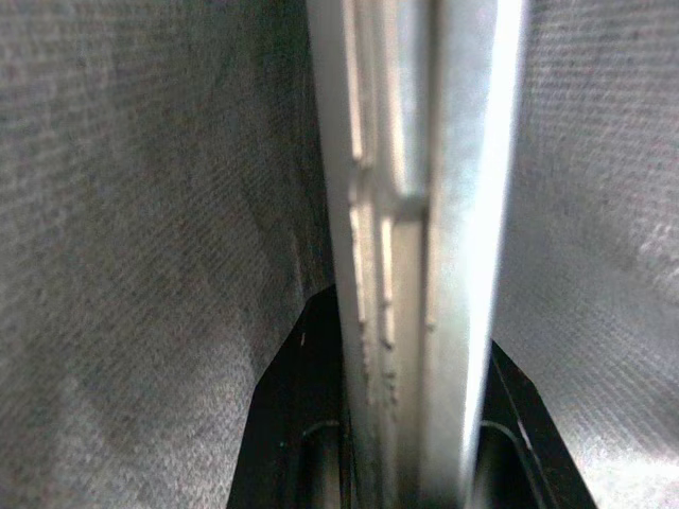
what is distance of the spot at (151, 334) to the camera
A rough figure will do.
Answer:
Approximately 0.07 m
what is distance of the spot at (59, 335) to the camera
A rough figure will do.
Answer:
Approximately 0.06 m
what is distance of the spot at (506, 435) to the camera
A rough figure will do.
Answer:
Approximately 0.06 m
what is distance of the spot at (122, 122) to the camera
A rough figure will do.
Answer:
Approximately 0.06 m
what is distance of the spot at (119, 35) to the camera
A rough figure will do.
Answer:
Approximately 0.06 m
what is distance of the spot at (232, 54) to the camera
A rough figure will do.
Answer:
Approximately 0.08 m
